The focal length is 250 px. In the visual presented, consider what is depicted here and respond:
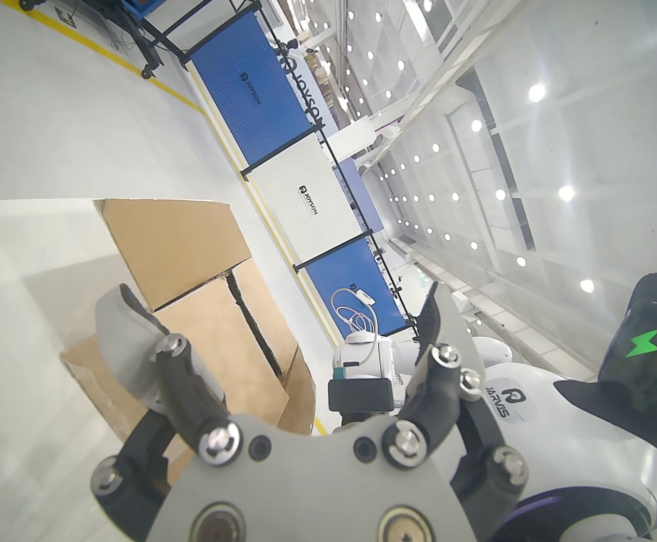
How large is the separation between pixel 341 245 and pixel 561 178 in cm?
366.5

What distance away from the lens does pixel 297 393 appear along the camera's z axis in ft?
1.550

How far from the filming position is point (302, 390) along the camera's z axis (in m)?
0.501

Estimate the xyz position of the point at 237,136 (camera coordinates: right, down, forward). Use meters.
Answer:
(-0.936, -1.714, 2.984)

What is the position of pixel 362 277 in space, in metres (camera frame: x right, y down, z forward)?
(0.669, 0.024, 3.378)

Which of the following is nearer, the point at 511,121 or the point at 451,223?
the point at 511,121

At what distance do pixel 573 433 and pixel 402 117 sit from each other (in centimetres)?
683.7

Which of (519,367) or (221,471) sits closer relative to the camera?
(221,471)

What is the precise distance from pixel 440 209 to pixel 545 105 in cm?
351.8

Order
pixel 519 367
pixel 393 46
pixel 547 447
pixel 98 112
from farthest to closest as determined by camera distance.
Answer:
1. pixel 393 46
2. pixel 98 112
3. pixel 519 367
4. pixel 547 447

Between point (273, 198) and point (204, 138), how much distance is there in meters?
1.023

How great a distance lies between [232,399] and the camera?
0.303 metres

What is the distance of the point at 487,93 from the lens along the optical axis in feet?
13.304

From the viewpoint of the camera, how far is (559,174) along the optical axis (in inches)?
139.39

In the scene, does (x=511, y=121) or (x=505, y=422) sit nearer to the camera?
(x=505, y=422)

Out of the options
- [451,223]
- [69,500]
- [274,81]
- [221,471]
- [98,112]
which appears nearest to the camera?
[221,471]

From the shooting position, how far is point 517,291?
5.364m

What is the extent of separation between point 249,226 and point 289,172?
0.929 meters

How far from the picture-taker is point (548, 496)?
28.1cm

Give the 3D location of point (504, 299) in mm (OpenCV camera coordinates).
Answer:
(4577, 570, 5741)

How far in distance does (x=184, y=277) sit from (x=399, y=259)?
22.997 feet

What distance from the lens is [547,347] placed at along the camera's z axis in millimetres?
4572

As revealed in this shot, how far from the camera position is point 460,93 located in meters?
4.524
